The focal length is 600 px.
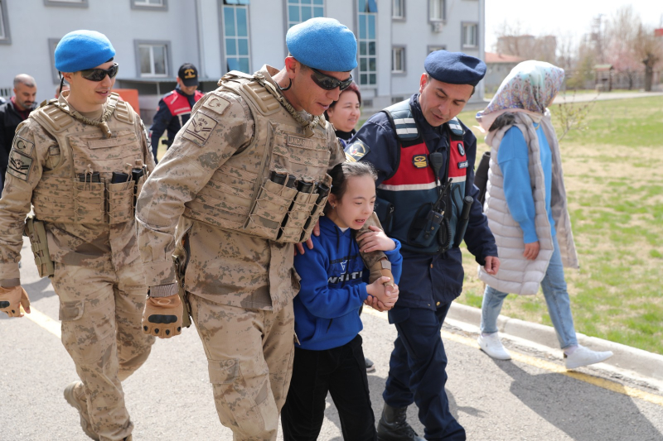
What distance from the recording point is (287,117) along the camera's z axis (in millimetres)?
2434

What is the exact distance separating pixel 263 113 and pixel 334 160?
55 centimetres

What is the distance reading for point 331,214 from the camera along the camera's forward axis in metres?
2.75

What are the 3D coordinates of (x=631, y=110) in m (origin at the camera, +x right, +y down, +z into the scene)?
(16.99, -6.23, 33.97)

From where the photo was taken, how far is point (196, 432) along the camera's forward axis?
142 inches

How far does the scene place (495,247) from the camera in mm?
3590

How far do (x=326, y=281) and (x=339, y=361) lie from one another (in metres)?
0.41

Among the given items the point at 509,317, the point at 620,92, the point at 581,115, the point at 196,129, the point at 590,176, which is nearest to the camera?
the point at 196,129

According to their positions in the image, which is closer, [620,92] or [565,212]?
[565,212]

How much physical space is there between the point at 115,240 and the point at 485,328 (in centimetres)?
285

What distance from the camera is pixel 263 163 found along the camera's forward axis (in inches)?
94.0

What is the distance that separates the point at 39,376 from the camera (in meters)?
4.41

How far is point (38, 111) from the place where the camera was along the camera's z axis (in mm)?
3127

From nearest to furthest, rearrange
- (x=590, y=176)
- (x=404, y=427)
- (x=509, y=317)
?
(x=404, y=427), (x=509, y=317), (x=590, y=176)

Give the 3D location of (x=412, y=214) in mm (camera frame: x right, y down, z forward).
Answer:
(428, -31, 3186)

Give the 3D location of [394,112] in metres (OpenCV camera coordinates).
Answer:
(0.34, -0.58, 3.22)

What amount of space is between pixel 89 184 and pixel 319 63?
5.03 ft

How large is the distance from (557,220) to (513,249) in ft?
1.36

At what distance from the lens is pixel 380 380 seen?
4.31m

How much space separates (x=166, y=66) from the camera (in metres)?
26.3

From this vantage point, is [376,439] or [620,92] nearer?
[376,439]

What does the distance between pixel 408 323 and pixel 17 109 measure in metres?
5.65

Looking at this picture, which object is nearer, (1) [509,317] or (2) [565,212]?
(2) [565,212]
